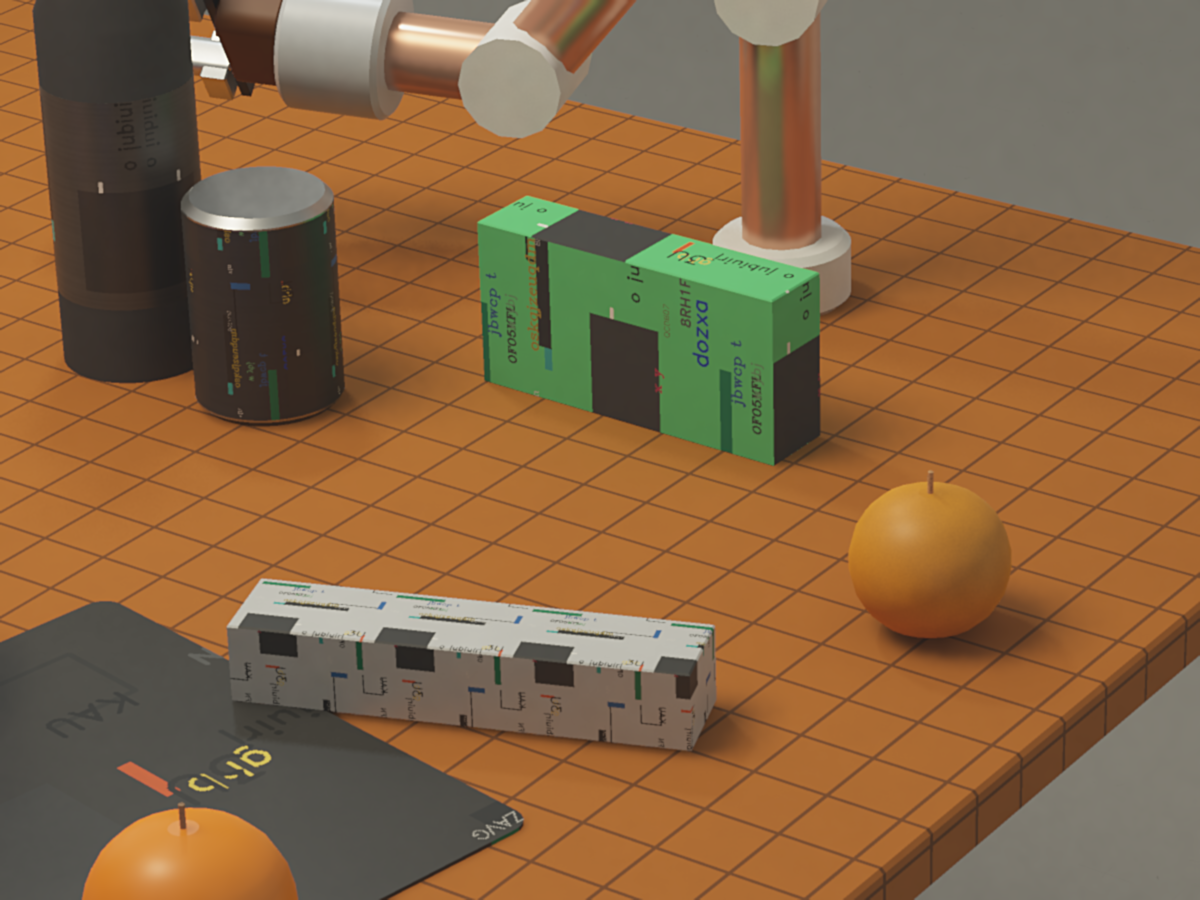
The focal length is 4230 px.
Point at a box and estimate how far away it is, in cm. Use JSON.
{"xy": [474, 664], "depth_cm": 177.7}
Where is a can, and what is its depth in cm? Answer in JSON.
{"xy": [263, 295], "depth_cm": 203.3}
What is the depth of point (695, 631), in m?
1.785
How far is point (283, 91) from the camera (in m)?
2.185
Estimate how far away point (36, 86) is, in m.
2.493
